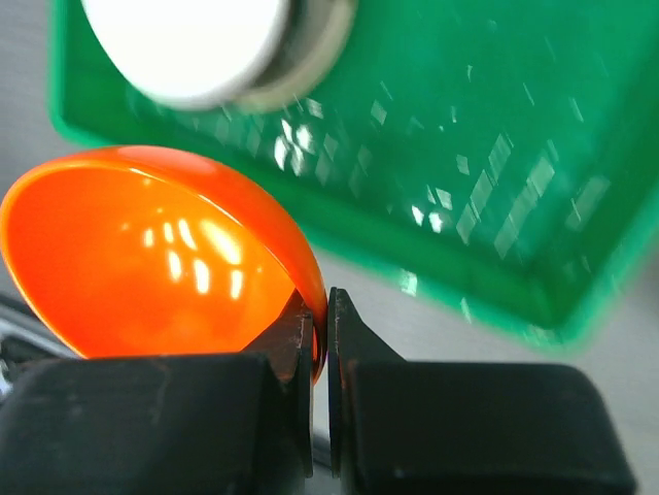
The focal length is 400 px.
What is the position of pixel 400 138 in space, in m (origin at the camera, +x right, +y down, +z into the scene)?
(0.046, -0.073, 0.270)

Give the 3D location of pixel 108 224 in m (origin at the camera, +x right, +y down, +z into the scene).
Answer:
(-0.084, -0.009, 0.150)

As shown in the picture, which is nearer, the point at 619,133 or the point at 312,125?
the point at 619,133

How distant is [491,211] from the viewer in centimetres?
26.6

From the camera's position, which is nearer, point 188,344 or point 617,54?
point 188,344

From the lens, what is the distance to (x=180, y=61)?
0.671ft

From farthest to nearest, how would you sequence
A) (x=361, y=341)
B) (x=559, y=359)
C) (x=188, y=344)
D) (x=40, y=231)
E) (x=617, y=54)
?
1. (x=559, y=359)
2. (x=617, y=54)
3. (x=188, y=344)
4. (x=40, y=231)
5. (x=361, y=341)

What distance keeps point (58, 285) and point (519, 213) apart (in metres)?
0.253

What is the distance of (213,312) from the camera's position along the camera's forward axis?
16.8 cm

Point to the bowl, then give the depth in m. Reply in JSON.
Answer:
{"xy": [154, 258], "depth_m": 0.163}

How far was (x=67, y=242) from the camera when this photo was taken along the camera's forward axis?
145 millimetres

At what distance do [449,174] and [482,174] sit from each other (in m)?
0.021

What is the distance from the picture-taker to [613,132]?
231 millimetres

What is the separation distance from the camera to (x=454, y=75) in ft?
0.815

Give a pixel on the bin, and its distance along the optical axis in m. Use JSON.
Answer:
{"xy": [463, 155], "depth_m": 0.261}

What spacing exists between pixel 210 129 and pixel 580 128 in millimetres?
252

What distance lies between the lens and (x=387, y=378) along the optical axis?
3.3 cm

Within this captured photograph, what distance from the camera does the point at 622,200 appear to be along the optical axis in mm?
207

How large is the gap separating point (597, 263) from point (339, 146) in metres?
0.172
